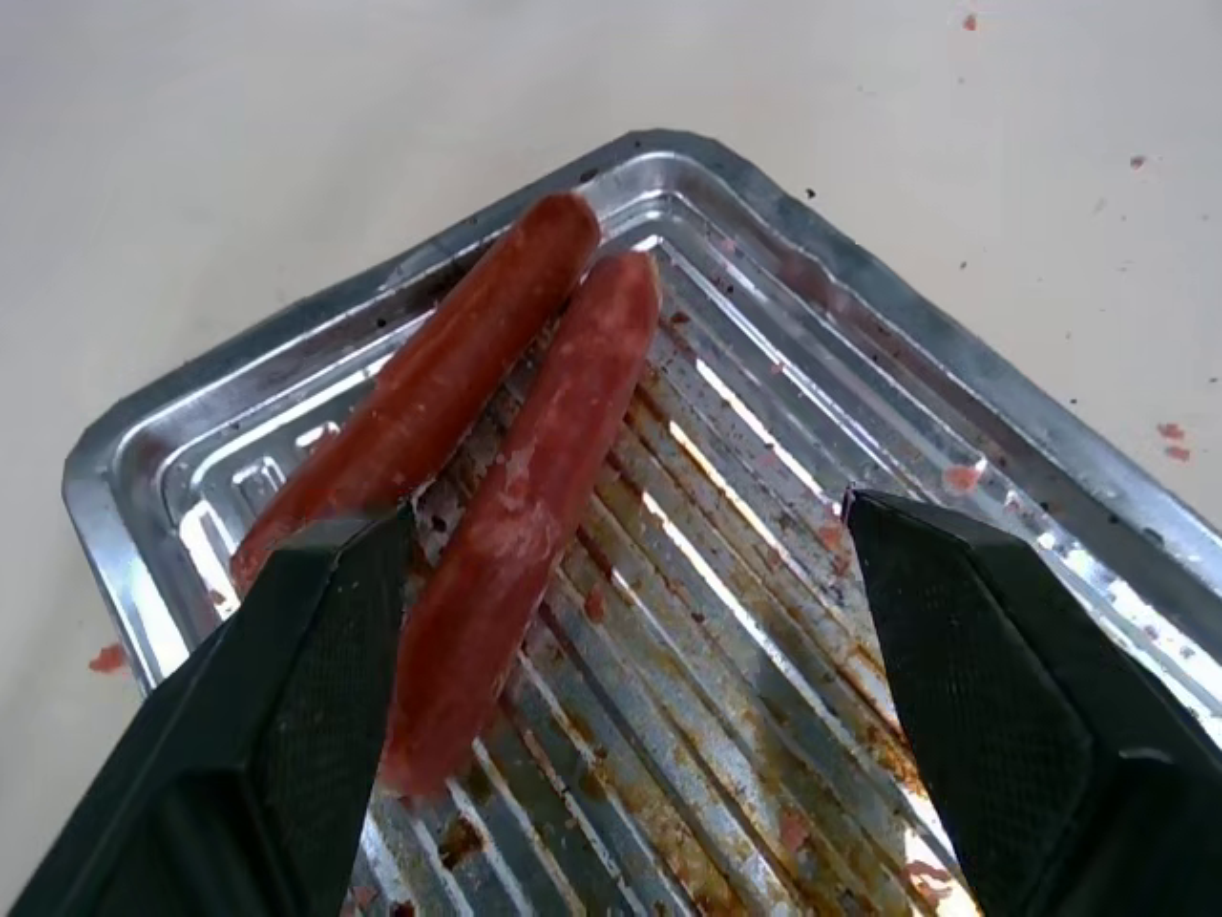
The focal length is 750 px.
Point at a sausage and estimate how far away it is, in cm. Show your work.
Location: (434, 386)
Opposite edges: (380, 370), (460, 438)
Size in pixels = sqrt((460 - 380)**2 + (438 - 370)**2) = 105 px
Physical size ~ 1.9 cm
Depth = focal length * physical size / size in pixels = 750 * 1.9 / 105 = 13.6 cm
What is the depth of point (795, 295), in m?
0.15
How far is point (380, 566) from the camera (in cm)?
9.0
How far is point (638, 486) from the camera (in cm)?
13.4
